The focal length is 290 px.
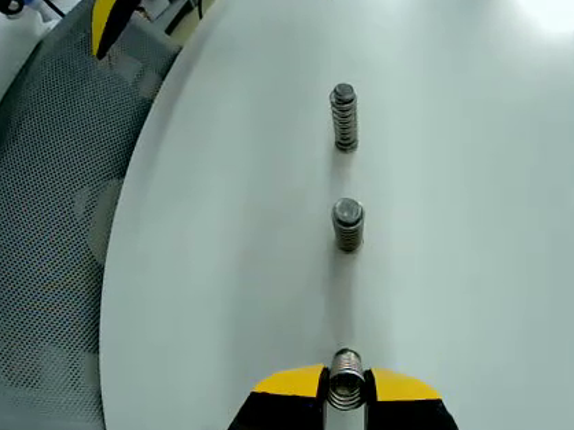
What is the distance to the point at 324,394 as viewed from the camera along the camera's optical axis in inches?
3.46

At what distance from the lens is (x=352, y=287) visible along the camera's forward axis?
171 millimetres

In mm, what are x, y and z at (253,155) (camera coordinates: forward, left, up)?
(217, 26, 44)

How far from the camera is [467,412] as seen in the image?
127 mm

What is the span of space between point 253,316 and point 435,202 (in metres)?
0.14

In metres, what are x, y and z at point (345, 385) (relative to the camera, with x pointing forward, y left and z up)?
(0.096, -0.020, -0.065)

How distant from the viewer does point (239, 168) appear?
0.710 feet

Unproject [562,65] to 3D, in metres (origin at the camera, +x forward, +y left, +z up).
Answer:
(0.190, -0.308, 0.189)

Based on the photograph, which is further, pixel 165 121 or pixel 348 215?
pixel 165 121

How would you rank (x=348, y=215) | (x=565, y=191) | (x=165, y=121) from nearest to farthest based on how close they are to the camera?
(x=348, y=215) → (x=565, y=191) → (x=165, y=121)

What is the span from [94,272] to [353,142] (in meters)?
0.26

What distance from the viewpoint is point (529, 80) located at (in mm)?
192

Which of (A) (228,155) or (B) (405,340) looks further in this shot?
(A) (228,155)

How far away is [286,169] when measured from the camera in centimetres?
20.7

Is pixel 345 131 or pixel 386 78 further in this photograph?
pixel 386 78

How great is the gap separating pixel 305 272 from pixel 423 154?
118 mm

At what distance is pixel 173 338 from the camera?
7.32 inches

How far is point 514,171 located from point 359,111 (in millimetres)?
131

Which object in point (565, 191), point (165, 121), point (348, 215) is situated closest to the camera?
point (348, 215)

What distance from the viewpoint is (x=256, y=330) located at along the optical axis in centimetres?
17.6

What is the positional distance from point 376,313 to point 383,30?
264mm

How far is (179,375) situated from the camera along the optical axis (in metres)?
0.18
